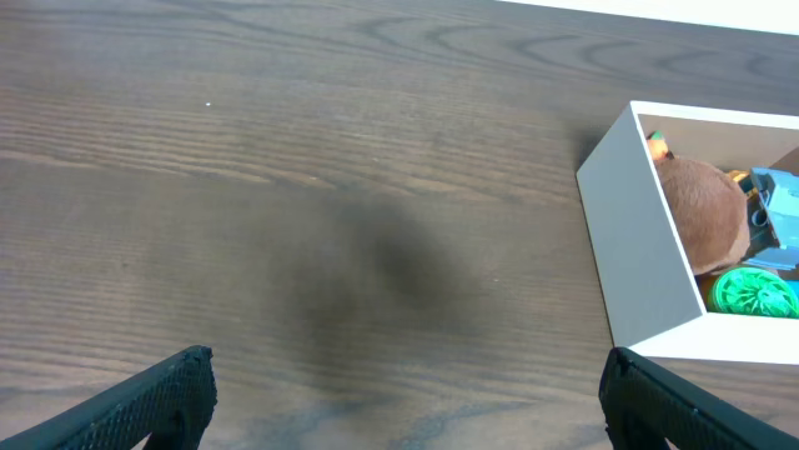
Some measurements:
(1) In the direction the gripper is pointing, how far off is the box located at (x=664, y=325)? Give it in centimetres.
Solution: Approx. 14.6 cm
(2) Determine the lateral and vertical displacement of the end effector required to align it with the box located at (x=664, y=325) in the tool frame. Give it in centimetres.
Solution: Right: 17.9 cm, down: 11.0 cm
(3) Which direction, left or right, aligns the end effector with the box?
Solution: Right
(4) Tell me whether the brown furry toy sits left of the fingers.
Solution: No
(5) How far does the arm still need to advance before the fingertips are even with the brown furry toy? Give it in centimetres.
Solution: Approx. 21.6 cm
